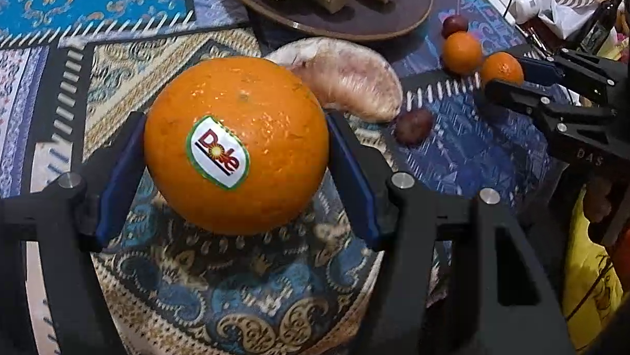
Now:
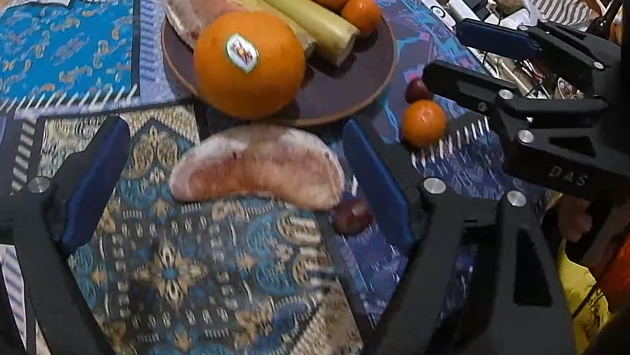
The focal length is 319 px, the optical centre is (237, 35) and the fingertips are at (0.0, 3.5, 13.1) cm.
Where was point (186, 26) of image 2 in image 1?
out of view
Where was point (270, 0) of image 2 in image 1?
out of view
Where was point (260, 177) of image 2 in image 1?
[328, 86]
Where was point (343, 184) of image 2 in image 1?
[401, 97]
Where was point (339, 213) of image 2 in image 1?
[402, 122]
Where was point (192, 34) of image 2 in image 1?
out of view
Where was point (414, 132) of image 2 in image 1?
[456, 59]
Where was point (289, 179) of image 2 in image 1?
[354, 88]
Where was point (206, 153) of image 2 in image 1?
[275, 62]
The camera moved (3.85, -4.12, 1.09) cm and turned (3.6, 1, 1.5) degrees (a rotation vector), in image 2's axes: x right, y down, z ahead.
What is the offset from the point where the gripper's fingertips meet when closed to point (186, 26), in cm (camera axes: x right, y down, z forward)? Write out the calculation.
Same point in image 1: out of view, so can't triangulate
Depth ≈ 24.7 cm
Right of the camera = (x - centre x) * depth / focal length = (186 - 237) * 24.7 / 319 = -3.9 cm
Down from the camera = (y - centre y) * depth / focal length = (26 - 35) * 24.7 / 319 = -0.7 cm
From the fingertips = (right, down, depth) - fingertips = (-3.9, -0.7, 24.7) - (0.0, 3.5, 13.1) = (-3.9, -4.2, 11.6) cm
Between the fingers? no
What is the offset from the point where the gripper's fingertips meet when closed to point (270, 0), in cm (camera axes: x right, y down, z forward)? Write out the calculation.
Same point in image 1: out of view, so can't triangulate
Depth ≈ 26.6 cm
Right of the camera = (x - centre x) * depth / focal length = (270 - 237) * 26.6 / 319 = 2.8 cm
Down from the camera = (y - centre y) * depth / focal length = (0 - 35) * 26.6 / 319 = -2.9 cm
From the fingertips = (right, down, depth) - fingertips = (2.8, -2.9, 26.6) - (0.0, 3.5, 13.1) = (2.8, -6.4, 13.5) cm
Between the fingers? no
